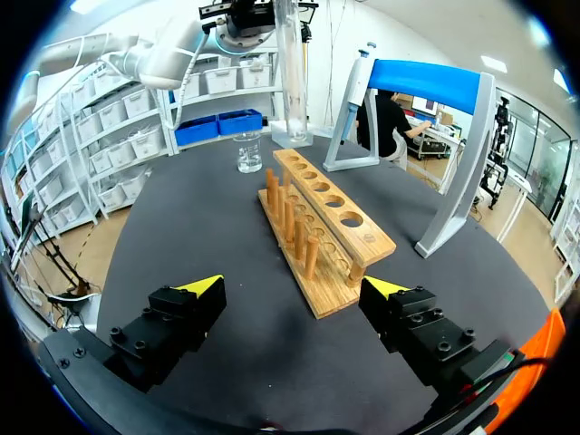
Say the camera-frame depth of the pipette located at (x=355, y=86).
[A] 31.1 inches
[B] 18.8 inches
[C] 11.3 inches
C
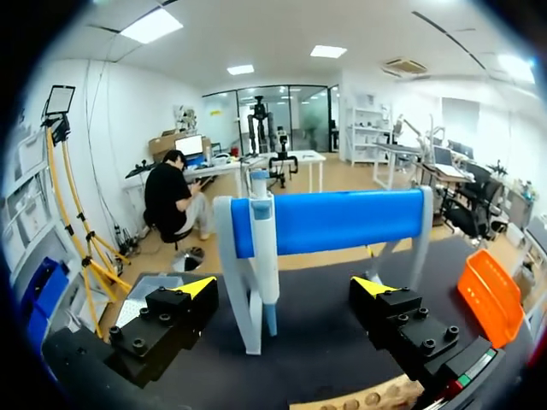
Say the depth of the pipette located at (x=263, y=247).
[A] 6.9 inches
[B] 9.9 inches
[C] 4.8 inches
A
